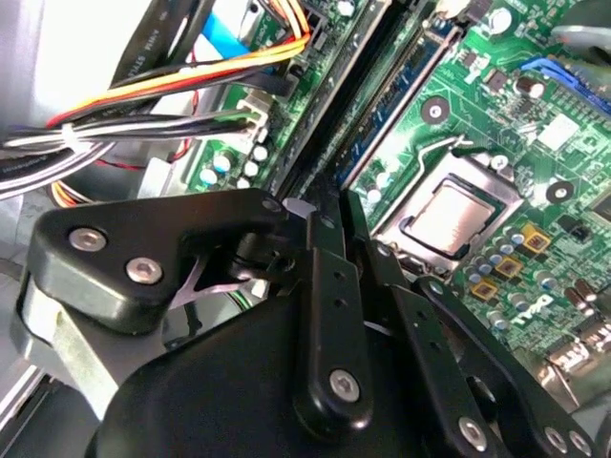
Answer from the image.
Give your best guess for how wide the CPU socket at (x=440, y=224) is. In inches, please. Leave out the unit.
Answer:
2.2
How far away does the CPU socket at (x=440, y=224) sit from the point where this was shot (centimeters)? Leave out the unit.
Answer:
18.3
